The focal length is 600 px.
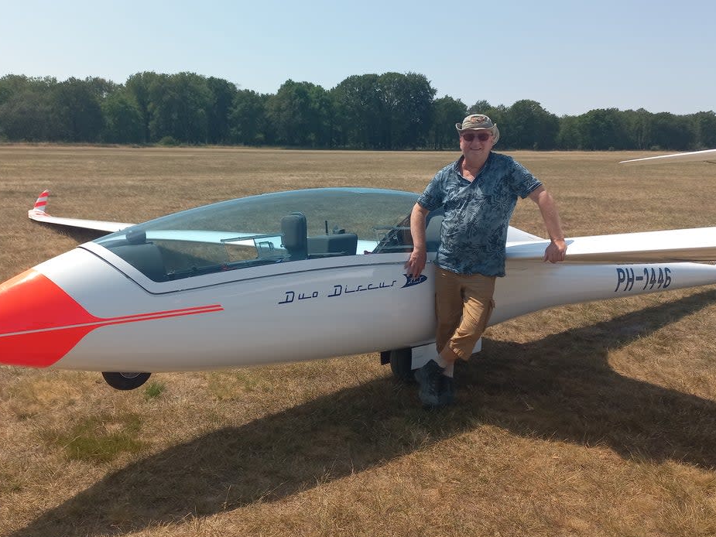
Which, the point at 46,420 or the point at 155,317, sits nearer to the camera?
the point at 155,317

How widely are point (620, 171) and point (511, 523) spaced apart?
40.7 metres

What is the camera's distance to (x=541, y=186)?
14.9 ft

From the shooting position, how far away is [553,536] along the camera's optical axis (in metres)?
3.44

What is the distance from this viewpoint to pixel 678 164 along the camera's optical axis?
49.5 m

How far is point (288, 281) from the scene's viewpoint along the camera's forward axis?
4.30 metres

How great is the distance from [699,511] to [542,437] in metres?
1.11

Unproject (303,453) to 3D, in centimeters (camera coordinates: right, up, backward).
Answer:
(-39, -131, -433)

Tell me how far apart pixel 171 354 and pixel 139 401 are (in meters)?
1.34

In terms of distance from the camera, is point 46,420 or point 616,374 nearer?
point 46,420

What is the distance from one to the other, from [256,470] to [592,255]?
2.89 m

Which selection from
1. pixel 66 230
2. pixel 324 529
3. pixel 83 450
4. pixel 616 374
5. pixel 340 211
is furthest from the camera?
pixel 66 230

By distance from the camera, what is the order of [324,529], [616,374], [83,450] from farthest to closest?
[616,374]
[83,450]
[324,529]

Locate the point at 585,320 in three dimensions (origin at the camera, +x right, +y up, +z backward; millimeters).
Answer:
(2823, -645, -7676)

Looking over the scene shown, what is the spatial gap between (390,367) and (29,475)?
3224 millimetres

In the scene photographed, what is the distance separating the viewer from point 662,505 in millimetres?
3754

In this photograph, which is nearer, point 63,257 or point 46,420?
point 63,257

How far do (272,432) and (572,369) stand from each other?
3119mm

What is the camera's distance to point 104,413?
481 centimetres

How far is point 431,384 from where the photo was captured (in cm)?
497

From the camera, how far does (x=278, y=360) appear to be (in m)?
4.45

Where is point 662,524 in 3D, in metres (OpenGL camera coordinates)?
(1.74, -1.46, -3.58)

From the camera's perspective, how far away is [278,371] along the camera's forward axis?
5.74m
